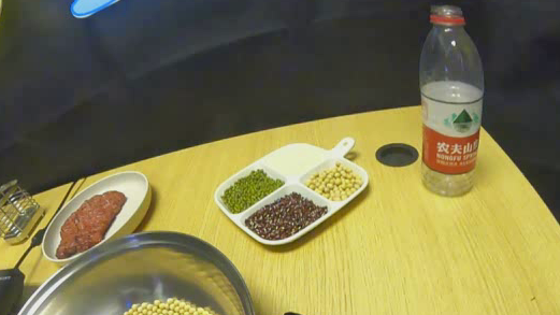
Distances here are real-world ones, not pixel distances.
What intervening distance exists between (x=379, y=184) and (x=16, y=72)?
0.731m

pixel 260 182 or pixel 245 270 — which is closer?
pixel 245 270

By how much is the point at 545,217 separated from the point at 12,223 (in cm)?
83.3

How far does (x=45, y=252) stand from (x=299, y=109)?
0.492 m

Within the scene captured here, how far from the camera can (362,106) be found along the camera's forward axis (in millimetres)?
580

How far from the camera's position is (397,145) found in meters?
0.454

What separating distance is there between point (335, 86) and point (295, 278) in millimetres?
388

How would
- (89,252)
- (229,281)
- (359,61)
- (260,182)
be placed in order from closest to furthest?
(229,281) → (89,252) → (260,182) → (359,61)

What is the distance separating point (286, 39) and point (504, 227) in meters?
0.437

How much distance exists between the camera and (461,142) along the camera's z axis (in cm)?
29.9

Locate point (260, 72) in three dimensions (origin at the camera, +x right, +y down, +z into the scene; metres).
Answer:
(-0.031, -0.166, 0.571)

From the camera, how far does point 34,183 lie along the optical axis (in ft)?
2.364

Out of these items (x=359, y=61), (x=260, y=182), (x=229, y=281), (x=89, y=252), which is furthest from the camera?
(x=359, y=61)

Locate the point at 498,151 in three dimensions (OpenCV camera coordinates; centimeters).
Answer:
(27.9, -2.8, 38.5)

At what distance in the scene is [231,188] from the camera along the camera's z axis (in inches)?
17.52

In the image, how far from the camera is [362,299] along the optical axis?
255mm

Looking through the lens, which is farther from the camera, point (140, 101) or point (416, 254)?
point (140, 101)

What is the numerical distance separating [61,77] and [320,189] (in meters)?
0.561

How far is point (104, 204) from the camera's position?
49.9cm

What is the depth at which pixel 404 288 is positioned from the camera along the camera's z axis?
0.253 m

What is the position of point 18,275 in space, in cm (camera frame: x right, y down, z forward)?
(-37.4, 16.2, 35.8)

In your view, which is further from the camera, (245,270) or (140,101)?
(140,101)

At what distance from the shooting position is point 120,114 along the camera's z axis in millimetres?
623
